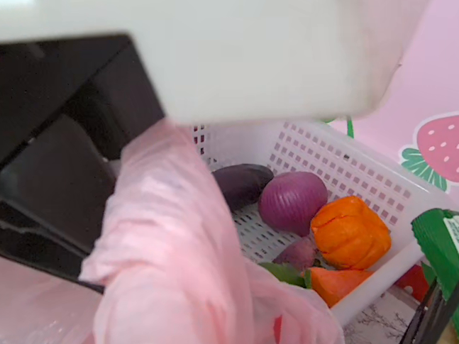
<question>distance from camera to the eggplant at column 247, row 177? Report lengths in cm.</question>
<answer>Approx. 53.9 centimeters</answer>
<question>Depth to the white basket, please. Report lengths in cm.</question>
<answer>Approx. 51.9 centimeters</answer>
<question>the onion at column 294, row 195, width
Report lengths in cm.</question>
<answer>Approx. 5.7 centimeters</answer>
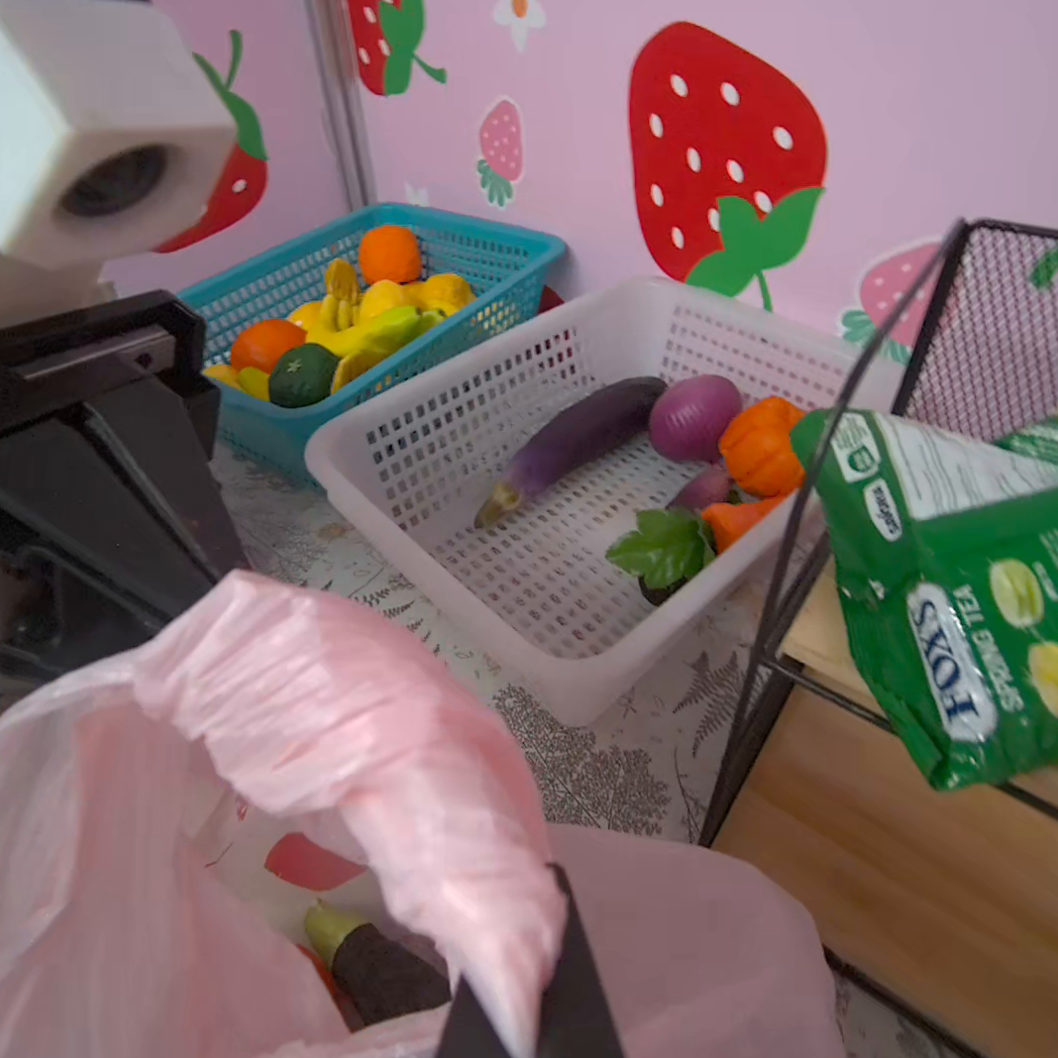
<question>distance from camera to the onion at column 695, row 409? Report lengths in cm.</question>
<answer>Approx. 50.5 centimeters</answer>
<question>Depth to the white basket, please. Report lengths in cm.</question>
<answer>Approx. 48.4 centimeters</answer>
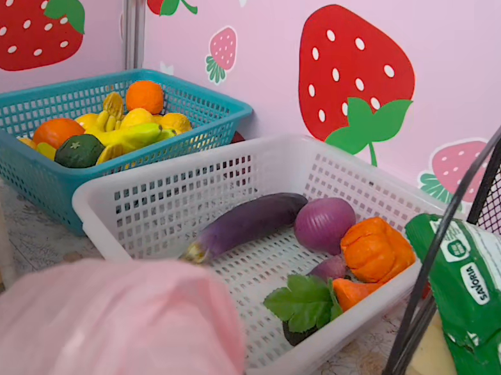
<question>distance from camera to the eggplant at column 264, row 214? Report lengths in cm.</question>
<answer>Approx. 53.5 centimeters</answer>
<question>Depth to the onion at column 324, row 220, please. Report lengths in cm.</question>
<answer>Approx. 50.5 centimeters</answer>
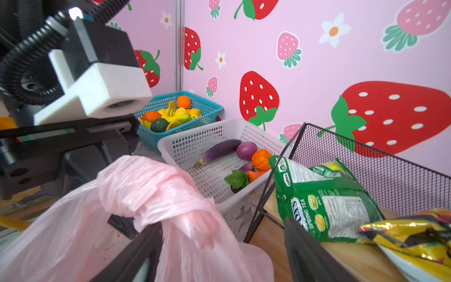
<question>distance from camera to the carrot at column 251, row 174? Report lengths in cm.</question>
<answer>Approx. 42.7 centimeters</answer>
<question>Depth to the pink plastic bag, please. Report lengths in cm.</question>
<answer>Approx. 9.4 centimeters</answer>
